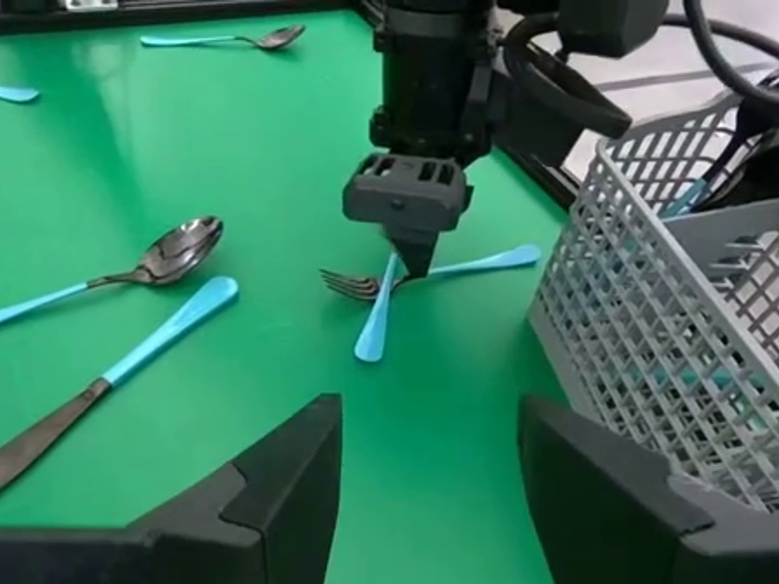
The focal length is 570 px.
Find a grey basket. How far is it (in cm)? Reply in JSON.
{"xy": [694, 303], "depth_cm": 23.9}
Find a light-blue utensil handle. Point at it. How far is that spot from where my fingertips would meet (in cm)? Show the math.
Where the fingertips would meet: at (433, 411), depth ≈ 10.9 cm
Light-blue utensil handle: at (219, 289), depth ≈ 37.0 cm
Ahead = object depth − fingertip depth = 37.0 − 10.9 = 26.1 cm
Right of the fingertips ≈ -11.4 cm
Down from the fingertips ≈ -3.6 cm
Straight-line distance = √(ahead² + right² + down²) = √(26.1² + (-11.4)² + (-3.6)²) = 28.7 cm
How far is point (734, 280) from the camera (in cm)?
31.5
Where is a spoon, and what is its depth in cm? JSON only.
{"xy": [185, 245], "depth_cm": 36.3}
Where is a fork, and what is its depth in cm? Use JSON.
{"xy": [359, 287], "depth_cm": 37.7}
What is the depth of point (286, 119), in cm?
52.3
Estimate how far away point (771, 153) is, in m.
0.252
